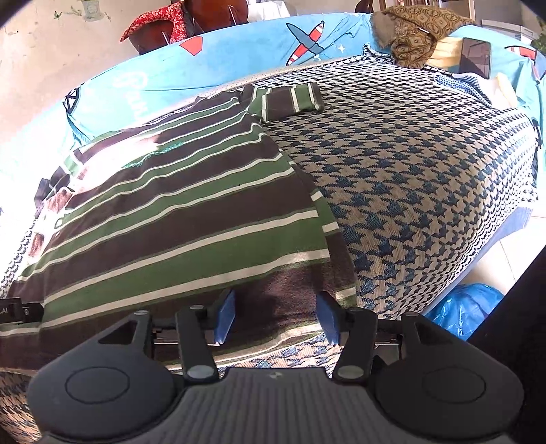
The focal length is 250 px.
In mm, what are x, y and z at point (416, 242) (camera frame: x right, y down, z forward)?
(120, 5, 193)

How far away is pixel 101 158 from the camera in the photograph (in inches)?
14.79

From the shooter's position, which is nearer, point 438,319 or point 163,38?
point 438,319

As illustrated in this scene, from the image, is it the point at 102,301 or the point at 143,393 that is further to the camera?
the point at 102,301

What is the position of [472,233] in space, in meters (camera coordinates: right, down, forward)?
(0.237, -0.004, 0.237)

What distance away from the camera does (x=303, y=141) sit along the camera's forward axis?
27.0 centimetres

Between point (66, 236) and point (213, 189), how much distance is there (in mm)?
211

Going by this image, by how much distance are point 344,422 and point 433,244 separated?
8.22 inches

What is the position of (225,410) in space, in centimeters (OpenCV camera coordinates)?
(-1.0, 3.7, 4.4)

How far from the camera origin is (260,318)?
15.5cm

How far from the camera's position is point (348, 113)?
1.003 ft

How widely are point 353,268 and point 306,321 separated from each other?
0.163 feet

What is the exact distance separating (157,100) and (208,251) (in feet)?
1.683

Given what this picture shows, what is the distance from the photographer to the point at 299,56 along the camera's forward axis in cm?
56.8

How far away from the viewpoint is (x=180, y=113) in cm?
42.7

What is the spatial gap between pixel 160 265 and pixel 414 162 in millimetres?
245

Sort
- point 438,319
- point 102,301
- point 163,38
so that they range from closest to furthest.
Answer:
point 102,301 → point 438,319 → point 163,38

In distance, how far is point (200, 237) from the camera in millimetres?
186

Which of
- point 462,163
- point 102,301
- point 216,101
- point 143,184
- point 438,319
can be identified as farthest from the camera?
point 216,101

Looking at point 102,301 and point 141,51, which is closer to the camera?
point 102,301

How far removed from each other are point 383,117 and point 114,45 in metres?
1.693

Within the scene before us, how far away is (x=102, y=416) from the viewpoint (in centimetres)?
3.4

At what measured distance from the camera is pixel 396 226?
0.619ft
